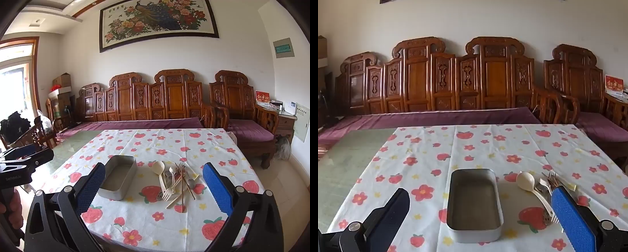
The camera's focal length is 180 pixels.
- Range to the spot at (465, 196) in centimeters? Answer in JSON.
- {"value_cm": 45.8}
- Range to the metal tin seen at (474, 206) in centimeters? Answer in JSON.
- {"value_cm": 42.8}
- Range to the spot at (534, 41) in centimeters? Answer in JSON.
- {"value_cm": 143.4}
- Range to the spot at (463, 113) in centimeters? Answer in JSON.
- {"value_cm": 141.6}
- Range to the spot at (594, 125) in centimeters? Answer in JSON.
- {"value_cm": 112.5}
- Range to the spot at (472, 126) in centimeters? Answer in JSON.
- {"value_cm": 91.0}
